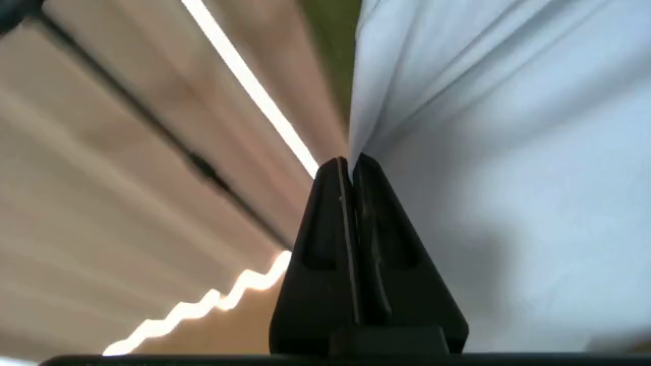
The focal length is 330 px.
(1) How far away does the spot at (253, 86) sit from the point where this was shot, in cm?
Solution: 80.9 centimetres
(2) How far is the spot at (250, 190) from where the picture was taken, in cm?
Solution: 101.8 centimetres
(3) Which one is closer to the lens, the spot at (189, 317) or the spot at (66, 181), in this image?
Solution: the spot at (66, 181)
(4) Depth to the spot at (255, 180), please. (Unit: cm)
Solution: 99.9 centimetres
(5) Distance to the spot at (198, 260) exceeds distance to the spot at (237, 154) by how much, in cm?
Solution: 26.4 centimetres
